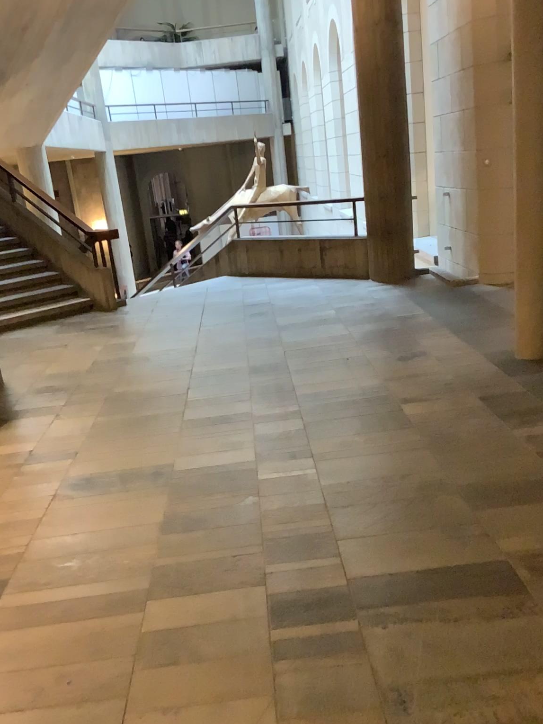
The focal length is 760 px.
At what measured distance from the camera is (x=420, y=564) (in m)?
2.84

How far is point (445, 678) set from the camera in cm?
222

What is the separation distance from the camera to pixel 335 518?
3.29 meters

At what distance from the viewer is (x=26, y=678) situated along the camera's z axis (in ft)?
7.99

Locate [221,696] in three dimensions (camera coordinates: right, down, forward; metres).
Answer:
(-0.15, 1.01, 2.25)

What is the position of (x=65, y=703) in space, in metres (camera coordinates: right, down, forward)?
(-0.64, 1.06, 2.30)

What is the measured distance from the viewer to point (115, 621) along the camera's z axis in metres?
2.70

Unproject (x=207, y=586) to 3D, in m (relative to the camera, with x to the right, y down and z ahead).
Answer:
(-0.25, 0.86, 2.87)

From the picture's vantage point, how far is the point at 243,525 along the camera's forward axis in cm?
333

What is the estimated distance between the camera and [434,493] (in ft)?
11.2

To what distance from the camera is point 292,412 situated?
4705mm

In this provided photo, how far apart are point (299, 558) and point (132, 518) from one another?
93 cm

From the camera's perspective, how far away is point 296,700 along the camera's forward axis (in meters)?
2.19
